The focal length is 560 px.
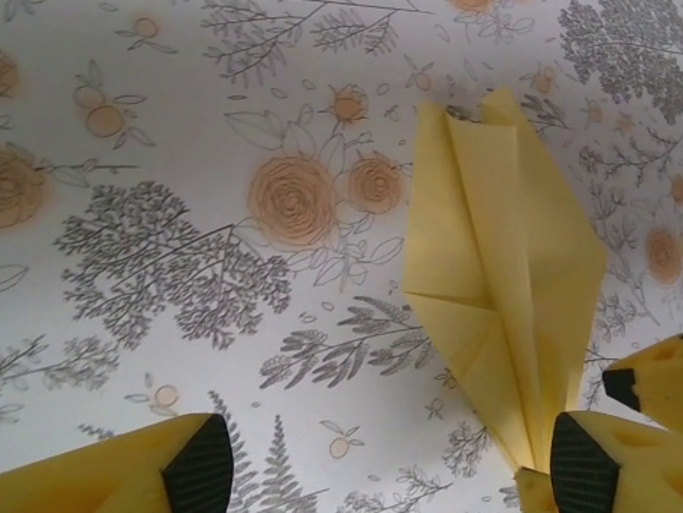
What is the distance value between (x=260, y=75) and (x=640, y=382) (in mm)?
208

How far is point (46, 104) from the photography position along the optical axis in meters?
0.202

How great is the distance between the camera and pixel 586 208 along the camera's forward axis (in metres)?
0.326

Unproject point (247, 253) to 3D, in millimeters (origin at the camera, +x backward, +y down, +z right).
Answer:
(-228, -1, -37)

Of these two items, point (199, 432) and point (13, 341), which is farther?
point (13, 341)

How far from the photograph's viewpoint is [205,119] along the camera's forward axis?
0.746 ft

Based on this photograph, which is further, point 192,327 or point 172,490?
point 192,327

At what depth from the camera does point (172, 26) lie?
0.740 feet

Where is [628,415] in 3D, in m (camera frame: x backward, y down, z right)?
(-0.317, 0.092, 0.166)

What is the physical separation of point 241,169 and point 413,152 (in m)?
0.088

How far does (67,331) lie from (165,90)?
0.096 meters

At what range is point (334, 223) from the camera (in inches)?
9.75

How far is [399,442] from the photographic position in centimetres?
24.8

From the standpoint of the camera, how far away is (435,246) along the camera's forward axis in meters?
0.271

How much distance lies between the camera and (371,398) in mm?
245

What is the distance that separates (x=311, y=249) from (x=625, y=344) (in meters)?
0.209

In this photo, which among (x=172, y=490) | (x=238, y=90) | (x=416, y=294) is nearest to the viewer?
(x=172, y=490)

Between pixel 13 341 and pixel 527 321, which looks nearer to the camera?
pixel 13 341

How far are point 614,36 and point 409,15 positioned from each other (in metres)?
0.173

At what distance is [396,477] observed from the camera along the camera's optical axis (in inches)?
9.67

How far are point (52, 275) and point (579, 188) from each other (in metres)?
0.277

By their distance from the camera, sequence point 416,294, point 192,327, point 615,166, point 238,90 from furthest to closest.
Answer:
point 615,166
point 416,294
point 238,90
point 192,327

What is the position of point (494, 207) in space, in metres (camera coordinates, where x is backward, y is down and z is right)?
(-0.272, -0.024, 0.075)
